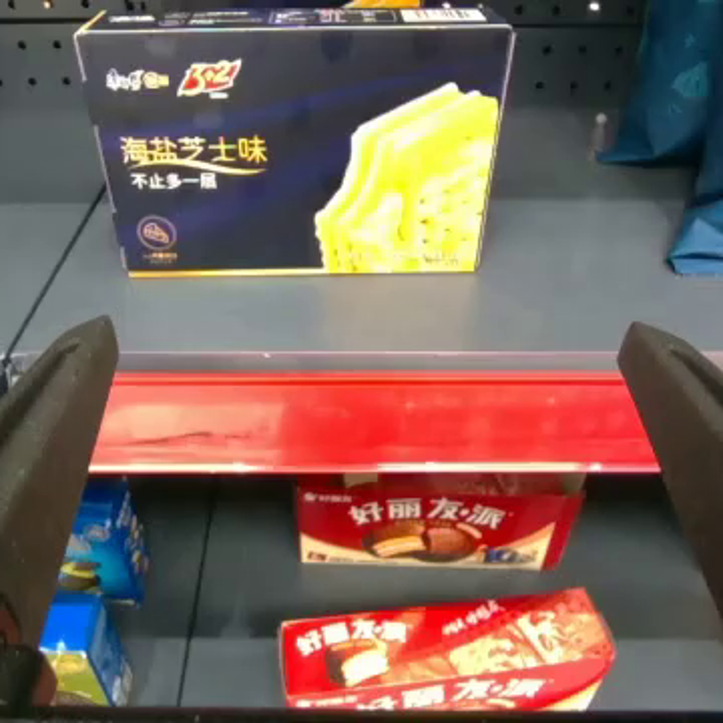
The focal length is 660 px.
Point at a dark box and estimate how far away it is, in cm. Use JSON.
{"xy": [296, 123], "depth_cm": 25.3}
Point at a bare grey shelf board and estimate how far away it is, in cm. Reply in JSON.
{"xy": [573, 280], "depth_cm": 28.5}
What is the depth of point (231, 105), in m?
0.25
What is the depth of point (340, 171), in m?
0.26
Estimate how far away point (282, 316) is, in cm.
27.1
